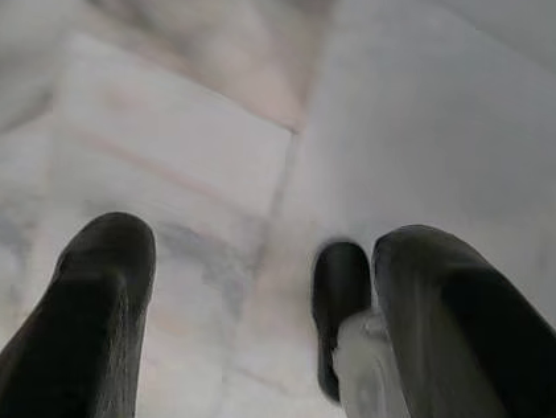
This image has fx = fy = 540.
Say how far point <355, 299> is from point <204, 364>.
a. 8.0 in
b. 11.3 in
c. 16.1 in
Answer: a
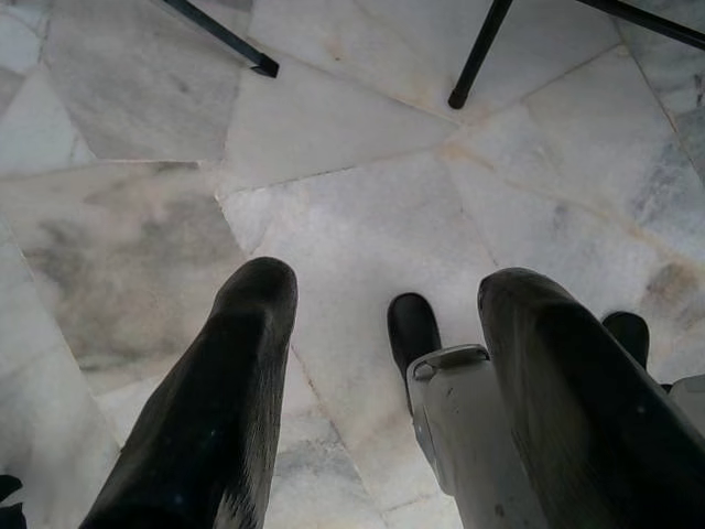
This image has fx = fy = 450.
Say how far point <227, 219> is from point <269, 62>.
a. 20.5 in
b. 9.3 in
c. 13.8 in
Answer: b
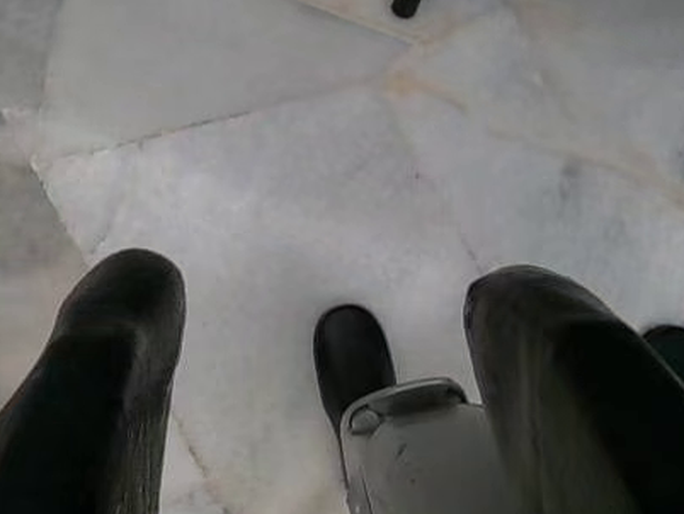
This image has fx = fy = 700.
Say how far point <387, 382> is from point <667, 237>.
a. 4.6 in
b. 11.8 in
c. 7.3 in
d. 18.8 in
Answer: b
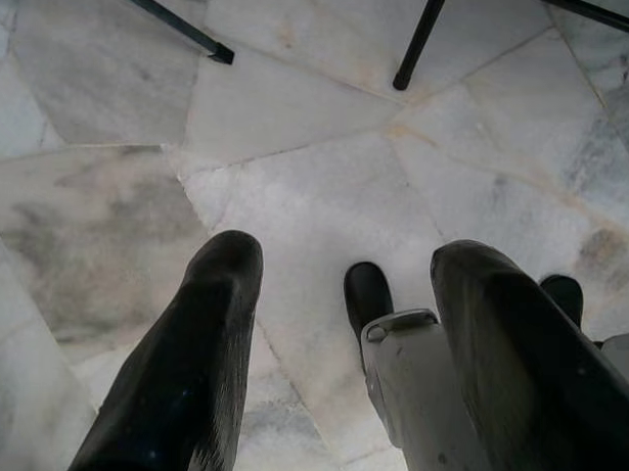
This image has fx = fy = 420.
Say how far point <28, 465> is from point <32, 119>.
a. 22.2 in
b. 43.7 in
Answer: a
